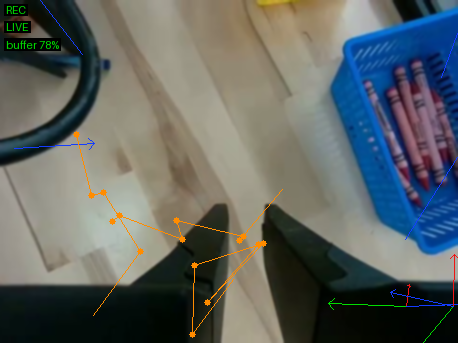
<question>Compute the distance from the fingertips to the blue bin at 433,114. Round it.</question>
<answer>It measures 23cm.</answer>
